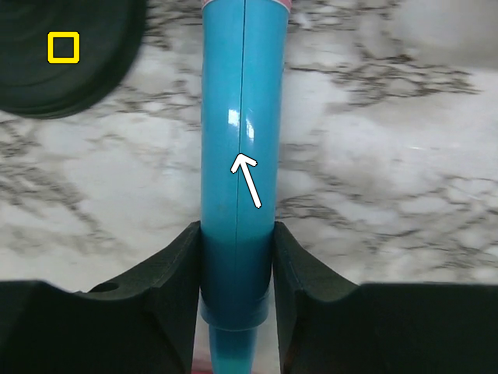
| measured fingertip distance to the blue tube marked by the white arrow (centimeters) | 4.6 |
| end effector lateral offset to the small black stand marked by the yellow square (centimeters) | 7.8 to the left |
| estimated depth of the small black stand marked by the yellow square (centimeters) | 13.5 |
